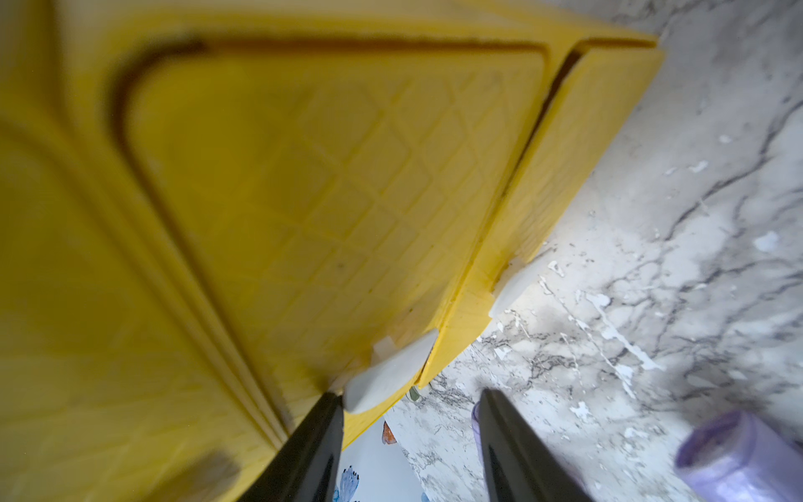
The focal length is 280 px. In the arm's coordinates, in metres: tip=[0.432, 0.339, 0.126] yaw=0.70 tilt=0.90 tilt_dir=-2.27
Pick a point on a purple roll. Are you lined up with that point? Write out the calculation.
Purple roll: at (734, 462)
Spot straight below the gripper: (572, 268)
Error right in the image: about 0.081 m
Error up in the image: about -0.025 m
Image right, in the arm's axes = (cos(yaw), sin(yaw)) = (cos(0.70), sin(0.70)) = (0.765, 0.644)
Image up, in the arm's axes = (-sin(yaw), cos(yaw)) = (-0.644, 0.765)
Move = error right * image right + error up * image up = 0.081 * (0.765, 0.644) + (-0.025) * (-0.644, 0.765) = (0.078, 0.033) m
Goal = tip + move = (0.432, 0.339) + (0.078, 0.033) = (0.510, 0.372) m
Distance to move = sqrt(0.078^2 + 0.033^2) = 0.085 m
Lined up (within 0.02 m)? 0.085 >= 0.02, so no
